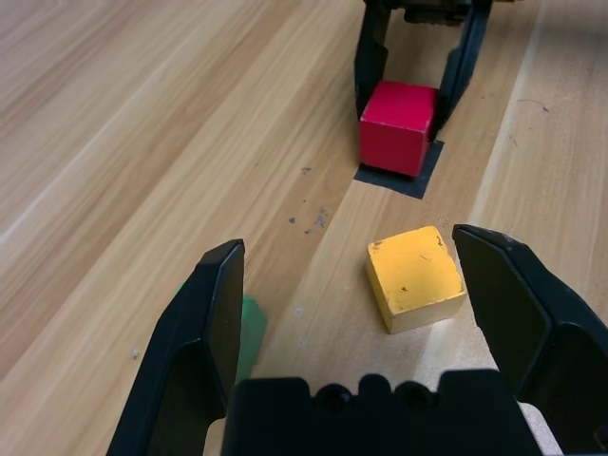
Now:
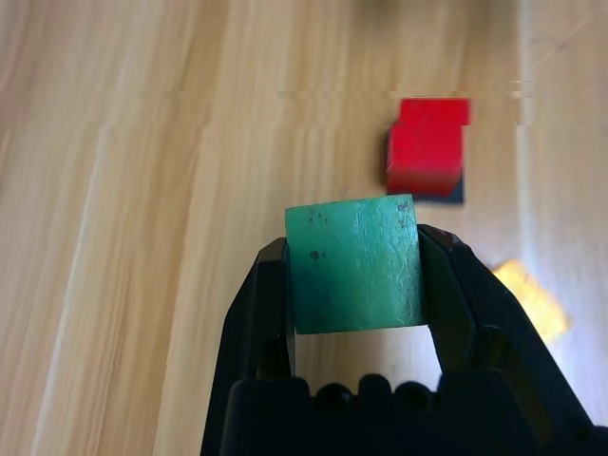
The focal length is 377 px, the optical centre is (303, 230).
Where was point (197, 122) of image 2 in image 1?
[226, 84]
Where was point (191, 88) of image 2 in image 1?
[233, 61]
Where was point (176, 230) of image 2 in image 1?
[169, 154]
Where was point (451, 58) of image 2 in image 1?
hidden
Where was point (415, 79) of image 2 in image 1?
hidden
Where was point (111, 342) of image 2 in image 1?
[71, 220]
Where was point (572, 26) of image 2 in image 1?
[558, 98]
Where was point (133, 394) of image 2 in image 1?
[64, 267]
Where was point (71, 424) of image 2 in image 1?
[0, 273]
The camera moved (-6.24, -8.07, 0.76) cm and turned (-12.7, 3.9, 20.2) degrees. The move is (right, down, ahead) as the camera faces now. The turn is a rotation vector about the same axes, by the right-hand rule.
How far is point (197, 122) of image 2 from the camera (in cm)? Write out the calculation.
Same point in image 1: (226, 84)
Lens distortion: small
Corrected for the turn = (226, 84) rotated by (12.7, -3.9, -20.2) degrees = (121, 22)
Parallax in y = 22 - 122 = -100 px
Pixels from centre = 22 - 230 = -208 px
Depth = (focal length * move down - pixels from centre * move ahead) / parallax = (377 * (-8.07) - (-208) * 0.76) / (-100) = (-3042.39 - (-158.08)) / (-100) = -2884.31 / (-100) = 28.8 cm
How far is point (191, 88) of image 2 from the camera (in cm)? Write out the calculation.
Same point in image 1: (233, 61)
Lens distortion: small
Corrected for the turn = (233, 61) rotated by (12.7, -3.9, -20.2) degrees = (117, -9)
Parallax in y = -9 - 88 = -97 px
Pixels from centre = -9 - 230 = -239 px
Depth = (focal length * move down - pixels from centre * move ahead) / parallax = (377 * (-8.07) - (-239) * 0.76) / (-97) = (-3042.39 - (-181.64)) / (-97) = -2860.75 / (-97) = 29.5 cm
